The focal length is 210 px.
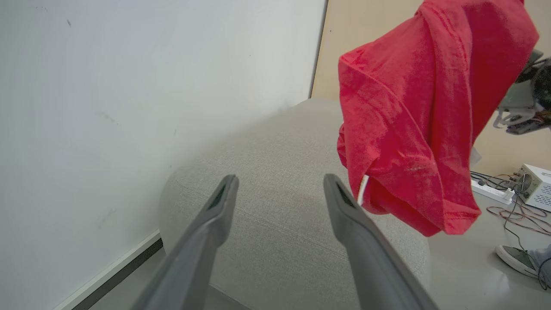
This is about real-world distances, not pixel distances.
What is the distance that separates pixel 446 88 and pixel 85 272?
0.719 meters

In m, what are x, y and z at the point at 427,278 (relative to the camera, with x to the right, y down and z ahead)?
(0.247, 0.187, 0.331)

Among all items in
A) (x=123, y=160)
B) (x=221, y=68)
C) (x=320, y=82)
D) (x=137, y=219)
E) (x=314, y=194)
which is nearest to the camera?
(x=314, y=194)

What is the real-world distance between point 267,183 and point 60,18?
45.2 cm

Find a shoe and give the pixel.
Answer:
[516, 258]

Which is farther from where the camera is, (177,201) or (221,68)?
(221,68)

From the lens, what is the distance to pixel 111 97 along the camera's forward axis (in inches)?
16.64

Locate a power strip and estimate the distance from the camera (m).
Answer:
(490,189), 1.153 m

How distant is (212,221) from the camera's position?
79mm

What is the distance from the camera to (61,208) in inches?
15.39

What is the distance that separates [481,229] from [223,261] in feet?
3.705

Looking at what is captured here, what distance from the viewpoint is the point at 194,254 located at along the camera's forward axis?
67mm

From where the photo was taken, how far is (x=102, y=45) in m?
0.382

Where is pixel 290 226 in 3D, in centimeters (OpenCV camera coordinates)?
(2.5, 11.0, 36.6)

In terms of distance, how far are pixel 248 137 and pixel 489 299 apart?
89.9 cm

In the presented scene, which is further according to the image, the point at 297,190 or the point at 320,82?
the point at 320,82

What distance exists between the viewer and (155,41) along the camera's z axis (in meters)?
0.471

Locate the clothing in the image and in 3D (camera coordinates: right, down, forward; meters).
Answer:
(422, 116), at (0.116, -0.037, 0.163)

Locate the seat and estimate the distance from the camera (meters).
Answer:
(275, 203), 0.399 meters

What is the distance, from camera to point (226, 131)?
32.06 inches

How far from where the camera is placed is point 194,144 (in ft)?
2.238
